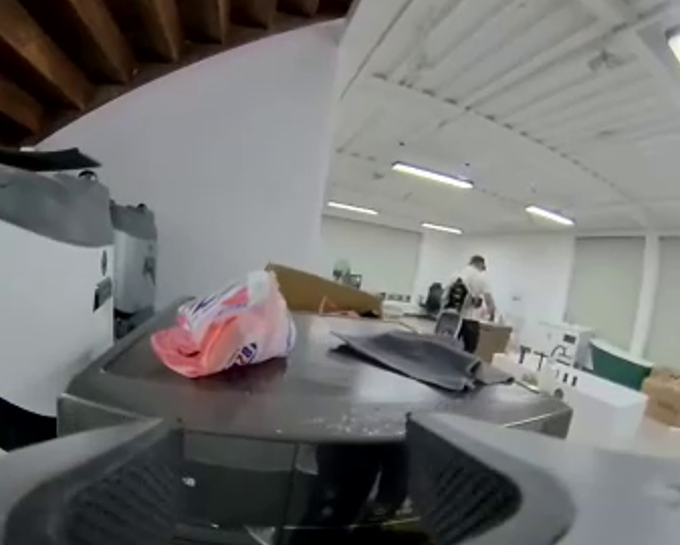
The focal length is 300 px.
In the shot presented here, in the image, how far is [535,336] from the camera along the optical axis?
5497mm

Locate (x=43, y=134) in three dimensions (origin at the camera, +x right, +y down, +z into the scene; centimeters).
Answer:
(-150.2, -73.8, 104.1)

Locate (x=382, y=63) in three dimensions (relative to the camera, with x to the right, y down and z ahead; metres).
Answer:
(0.373, -1.621, 2.118)

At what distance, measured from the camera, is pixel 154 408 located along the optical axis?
0.201 m

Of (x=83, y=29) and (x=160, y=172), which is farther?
(x=160, y=172)

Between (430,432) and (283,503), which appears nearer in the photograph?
(430,432)

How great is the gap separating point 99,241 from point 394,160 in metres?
4.056

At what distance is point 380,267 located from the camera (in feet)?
18.603

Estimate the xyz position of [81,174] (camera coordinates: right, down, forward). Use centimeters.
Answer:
(-51.7, -20.5, 46.7)

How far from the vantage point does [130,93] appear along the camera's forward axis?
1207mm

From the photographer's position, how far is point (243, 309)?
0.295 metres

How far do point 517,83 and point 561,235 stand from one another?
4.588 m

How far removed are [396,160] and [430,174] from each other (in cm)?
52.2

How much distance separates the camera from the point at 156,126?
4.210 ft

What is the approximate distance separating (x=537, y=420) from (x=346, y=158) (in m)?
4.212

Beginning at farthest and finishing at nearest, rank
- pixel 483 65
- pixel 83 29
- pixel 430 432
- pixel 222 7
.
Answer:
pixel 483 65, pixel 222 7, pixel 83 29, pixel 430 432

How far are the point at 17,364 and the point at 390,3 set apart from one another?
78.31 inches

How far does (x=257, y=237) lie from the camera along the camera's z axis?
1.546 meters

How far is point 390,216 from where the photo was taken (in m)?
5.523

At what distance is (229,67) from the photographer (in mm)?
1370

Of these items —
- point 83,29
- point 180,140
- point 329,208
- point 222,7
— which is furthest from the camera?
point 329,208

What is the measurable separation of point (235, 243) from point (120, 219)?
64.3 centimetres
